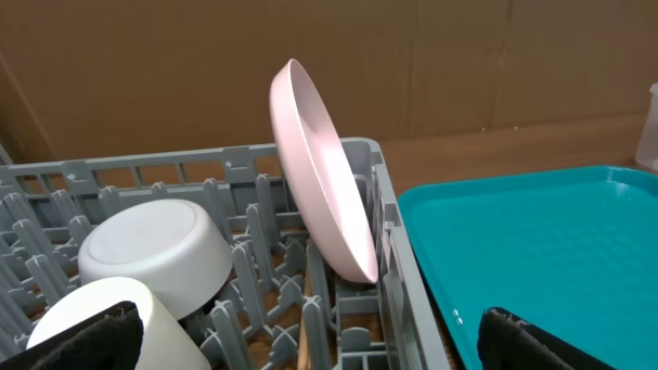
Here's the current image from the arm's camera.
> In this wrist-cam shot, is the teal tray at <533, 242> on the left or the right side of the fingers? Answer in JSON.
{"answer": "right"}
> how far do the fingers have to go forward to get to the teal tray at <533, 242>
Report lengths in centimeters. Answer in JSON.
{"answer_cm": 22.5}
